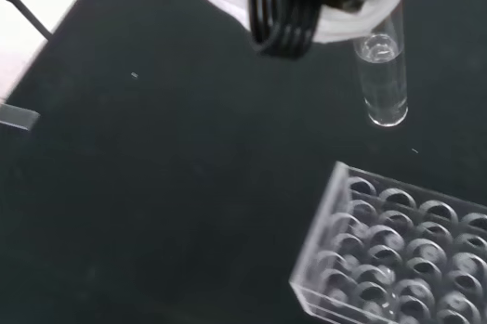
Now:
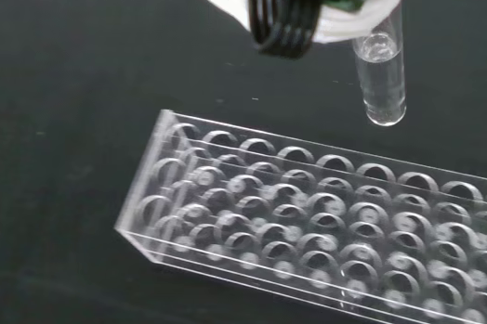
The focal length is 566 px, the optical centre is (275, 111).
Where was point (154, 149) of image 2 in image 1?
[329, 202]
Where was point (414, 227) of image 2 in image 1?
out of view
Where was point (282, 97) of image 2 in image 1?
[446, 152]
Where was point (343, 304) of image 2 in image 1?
out of view
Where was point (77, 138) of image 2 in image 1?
[234, 176]
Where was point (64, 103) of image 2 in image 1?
[222, 139]
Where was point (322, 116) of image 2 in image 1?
out of view
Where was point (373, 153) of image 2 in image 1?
out of view
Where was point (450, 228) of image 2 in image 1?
out of view
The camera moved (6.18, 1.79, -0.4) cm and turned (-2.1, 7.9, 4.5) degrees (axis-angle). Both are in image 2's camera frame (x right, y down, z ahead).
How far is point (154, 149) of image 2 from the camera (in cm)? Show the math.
In image 1: (329, 202)
Lens distortion: small
With the camera's turn undone = (329, 202) rotated by (2.1, -7.9, -4.5) degrees = (257, 179)
Shift in x = 257 - 154 = 103 px
Pixels from centre = 257 - 275 = -18 px
Depth = (focal length · move right - pixels from centre · move ahead) / shift = (566 · 6.18 - (-18) · (-0.4)) / 103 = (3497.88 - 7.2) / 103 = 3490.68 / 103 = 33.9 cm
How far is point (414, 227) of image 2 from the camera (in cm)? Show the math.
In image 1: out of view, so can't triangulate
Depth ≈ 37.6 cm
